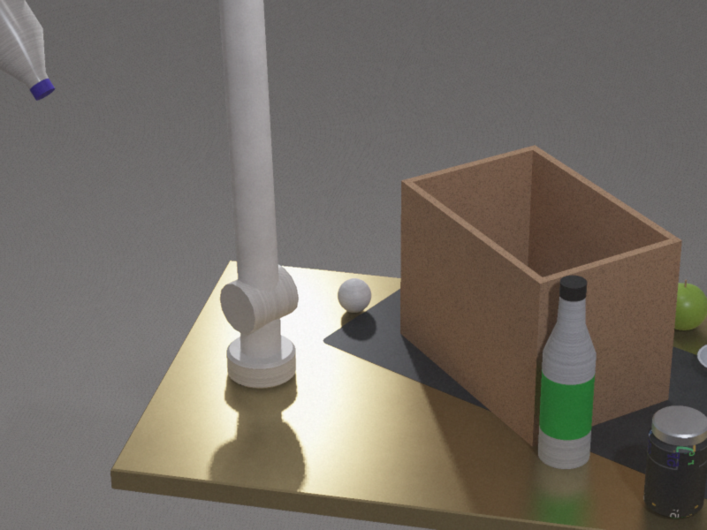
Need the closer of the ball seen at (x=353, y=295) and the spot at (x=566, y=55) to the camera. The ball seen at (x=353, y=295)
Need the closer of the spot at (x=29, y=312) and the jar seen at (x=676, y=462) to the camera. The jar seen at (x=676, y=462)
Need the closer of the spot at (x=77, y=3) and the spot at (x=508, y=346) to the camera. The spot at (x=508, y=346)
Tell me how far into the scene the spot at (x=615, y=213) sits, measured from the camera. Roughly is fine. 8 feet
